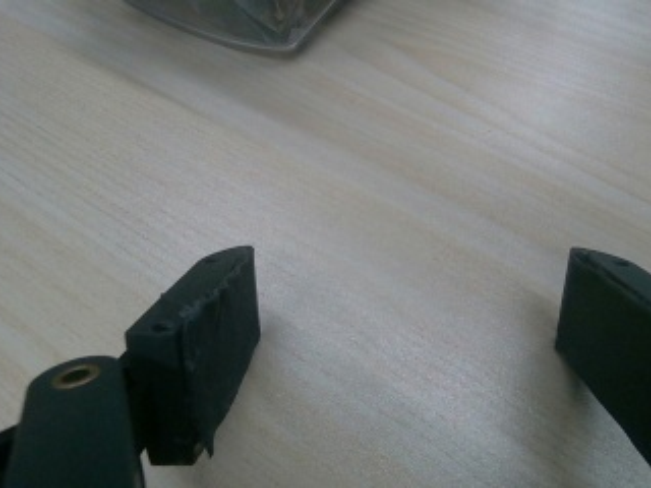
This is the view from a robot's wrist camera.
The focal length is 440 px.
### Say the depth of the surface at [611, 118]. Answer in a sentence.
I'd say 13.3 cm.

### Let me know the depth of the surface at [578, 84]. Tell me briefly.
Close to 14.1 cm.

### Quick check: how far is the surface at [275, 72] from the surface at [611, 118]? Tell me briefly.
About 11.2 cm, straight-line.

### Does the surface at [316, 167] lie farther from the camera than the surface at [194, 269]?
yes

